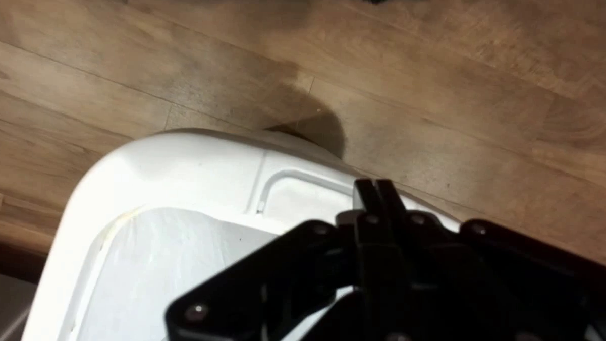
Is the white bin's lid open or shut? The lid appears to be shut.
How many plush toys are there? None
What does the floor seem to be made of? It seems to be made of wood or a wood-look material.
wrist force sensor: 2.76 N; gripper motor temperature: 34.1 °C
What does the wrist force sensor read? The wrist force sensor reads 2.76 N.
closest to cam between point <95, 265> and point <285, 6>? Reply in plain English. Point <95, 265> and point <285, 6> differ in depth, and the closer of them is point <95, 265>.
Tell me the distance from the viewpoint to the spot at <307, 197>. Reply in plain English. The camera sees the spot at <307, 197> at a depth of 215 mm.
